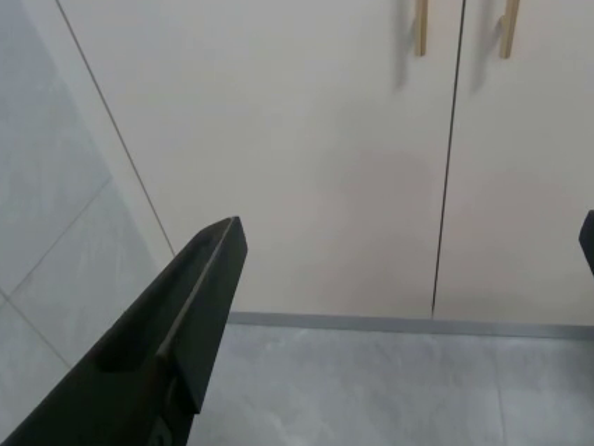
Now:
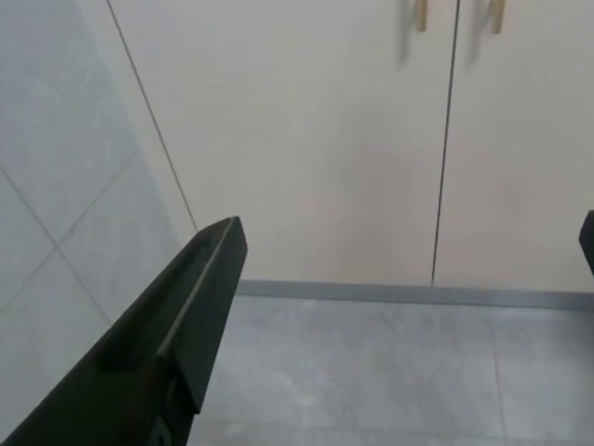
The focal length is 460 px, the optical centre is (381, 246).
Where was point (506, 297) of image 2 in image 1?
[512, 327]
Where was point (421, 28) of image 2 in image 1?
[419, 53]
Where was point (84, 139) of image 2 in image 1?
[42, 174]
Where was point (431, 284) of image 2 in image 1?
[431, 316]
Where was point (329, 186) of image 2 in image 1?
[319, 217]
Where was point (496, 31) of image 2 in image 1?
[505, 56]
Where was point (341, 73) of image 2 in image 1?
[331, 99]
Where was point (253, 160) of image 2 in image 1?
[236, 190]
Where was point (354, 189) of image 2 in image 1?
[347, 220]
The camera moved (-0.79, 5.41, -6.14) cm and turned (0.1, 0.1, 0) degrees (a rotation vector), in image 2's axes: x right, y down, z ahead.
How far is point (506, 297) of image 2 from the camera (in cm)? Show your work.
Match in image 1: (512, 327)
Lens distortion: small
Corrected for the turn = (512, 327) rotated by (-0.1, -0.1, 0) degrees = (511, 328)
Disparity in y = 328 - 297 = 31 px
Pixels from centre = 328 - 246 = 82 px
Depth = (focal length * move down - pixels from centre * move ahead) / disparity = (460 * 5.41 - 82 * (-6.14)) / 31 = (2488.6 - (-503.48)) / 31 = 2992.08 / 31 = 96.5 cm
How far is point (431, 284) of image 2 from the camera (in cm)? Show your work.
Match in image 1: (431, 316)
Lens distortion: small
Corrected for the turn = (431, 316) rotated by (-0.1, -0.1, 0) degrees = (430, 317)
Disparity in y = 317 - 284 = 33 px
Pixels from centre = 317 - 246 = 71 px
Depth = (focal length * move down - pixels from centre * move ahead) / disparity = (460 * 5.41 - 71 * (-6.14)) / 33 = (2488.6 - (-435.94)) / 33 = 2924.54 / 33 = 88.6 cm
